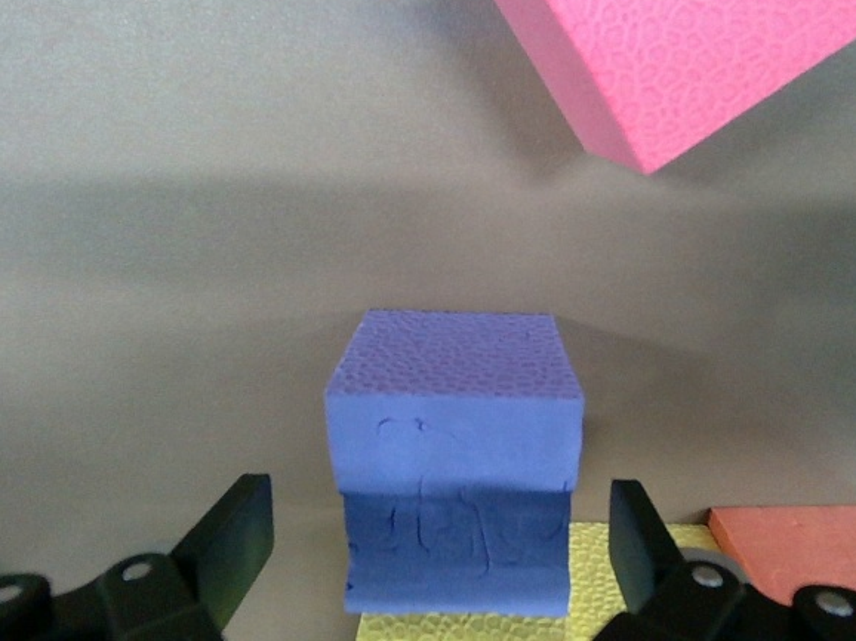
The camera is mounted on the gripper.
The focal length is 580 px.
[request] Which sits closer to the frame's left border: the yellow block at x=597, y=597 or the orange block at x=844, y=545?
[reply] the yellow block
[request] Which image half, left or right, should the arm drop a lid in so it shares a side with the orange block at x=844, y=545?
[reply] right
